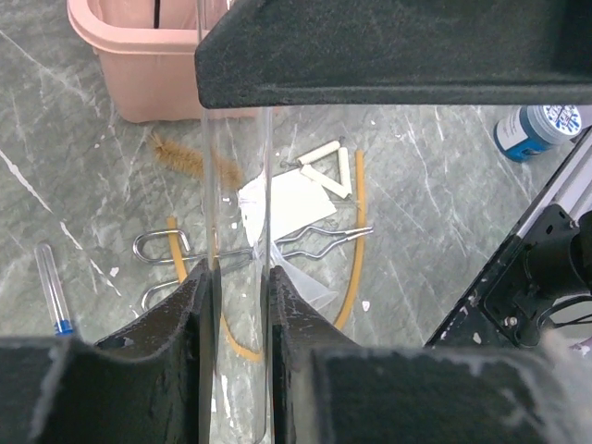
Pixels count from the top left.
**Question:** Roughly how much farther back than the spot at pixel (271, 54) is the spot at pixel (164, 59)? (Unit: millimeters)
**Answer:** 201

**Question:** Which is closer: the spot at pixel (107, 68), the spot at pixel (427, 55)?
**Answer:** spot at pixel (427, 55)

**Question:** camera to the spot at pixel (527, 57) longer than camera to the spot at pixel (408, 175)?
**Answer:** No

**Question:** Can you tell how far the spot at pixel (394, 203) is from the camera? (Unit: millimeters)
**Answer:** 463

